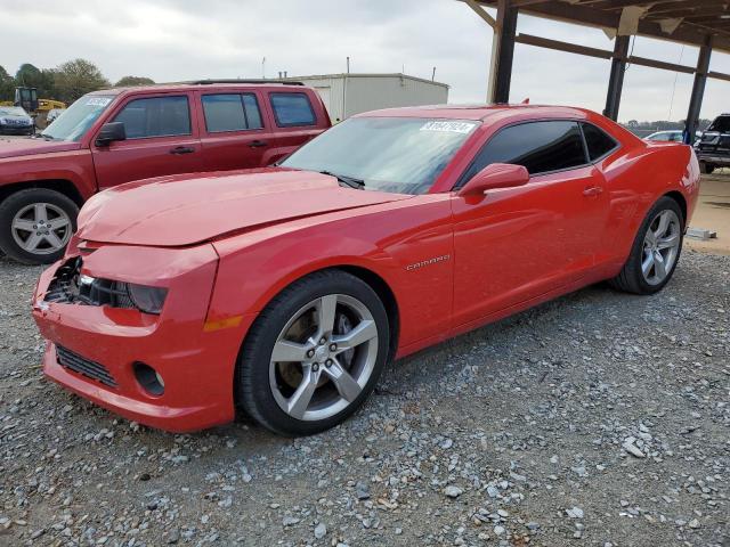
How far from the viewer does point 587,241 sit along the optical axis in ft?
12.2

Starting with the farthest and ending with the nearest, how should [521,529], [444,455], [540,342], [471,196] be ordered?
[540,342] > [471,196] > [444,455] > [521,529]

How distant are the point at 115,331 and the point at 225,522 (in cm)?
84

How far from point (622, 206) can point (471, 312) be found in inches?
64.4

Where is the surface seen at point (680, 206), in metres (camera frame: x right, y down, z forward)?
(2.58, -0.55, 4.56)

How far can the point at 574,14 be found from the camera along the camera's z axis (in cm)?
1110

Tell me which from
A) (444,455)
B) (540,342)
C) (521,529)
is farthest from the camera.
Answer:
(540,342)

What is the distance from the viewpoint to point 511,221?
3.15 meters

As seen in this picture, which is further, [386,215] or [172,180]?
[172,180]

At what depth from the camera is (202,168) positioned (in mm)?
5977

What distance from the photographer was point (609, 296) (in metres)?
4.46

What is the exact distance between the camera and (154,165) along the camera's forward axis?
570 cm

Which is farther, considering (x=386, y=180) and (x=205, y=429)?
(x=386, y=180)

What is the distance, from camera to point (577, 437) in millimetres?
2582

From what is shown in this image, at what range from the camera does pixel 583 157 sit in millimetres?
3785

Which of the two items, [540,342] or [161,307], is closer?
[161,307]

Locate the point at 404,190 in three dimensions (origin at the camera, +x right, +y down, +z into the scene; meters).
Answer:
(0.21, -0.43, 2.93)

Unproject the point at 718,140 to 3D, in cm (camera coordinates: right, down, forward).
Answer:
(979, -369, 1545)

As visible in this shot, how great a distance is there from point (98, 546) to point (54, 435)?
31.6 inches

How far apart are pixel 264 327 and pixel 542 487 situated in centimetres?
129

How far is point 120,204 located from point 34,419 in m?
1.11

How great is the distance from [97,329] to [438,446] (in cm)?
152

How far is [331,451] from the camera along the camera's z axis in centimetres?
245
